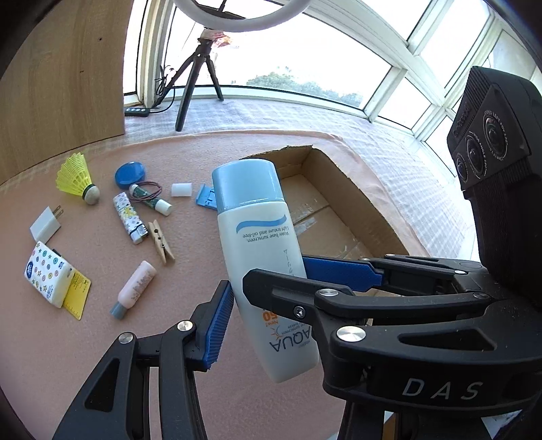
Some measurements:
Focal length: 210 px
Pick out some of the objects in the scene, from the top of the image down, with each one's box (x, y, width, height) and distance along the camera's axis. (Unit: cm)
- cardboard box: [250, 146, 158, 114], 34.0 cm
- blue round container: [115, 161, 30, 29], 24.6 cm
- wooden clothespin: [148, 220, 27, 45], 21.7 cm
- pink tube: [110, 260, 47, 60], 16.7 cm

